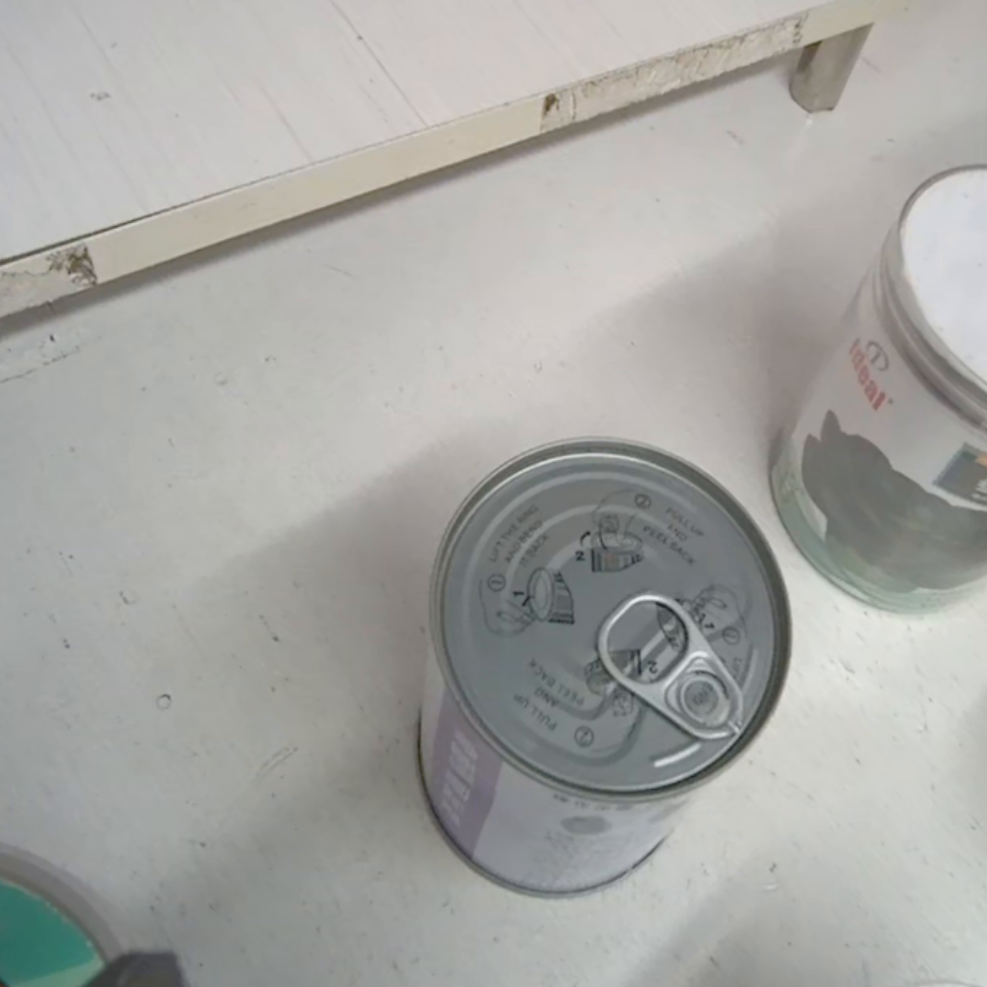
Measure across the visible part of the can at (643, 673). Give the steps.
Physical span ~ 7.0 cm
Edges: (432, 654), (781, 686)
Span in pixels = sqrt((781 - 432)**2 + (686 - 654)**2) = 350 px
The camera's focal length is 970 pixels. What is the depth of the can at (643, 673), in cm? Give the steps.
Distance = focal length * physical span / span in pixels = 970 * 7.0 / 350 = 19.4 cm
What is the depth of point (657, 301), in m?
0.352
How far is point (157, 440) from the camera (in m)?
0.282
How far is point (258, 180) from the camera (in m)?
0.256
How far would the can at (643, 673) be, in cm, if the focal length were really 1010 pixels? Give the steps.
Distance = focal length * physical span / span in pixels = 1010 * 7.0 / 350 = 20.2 cm
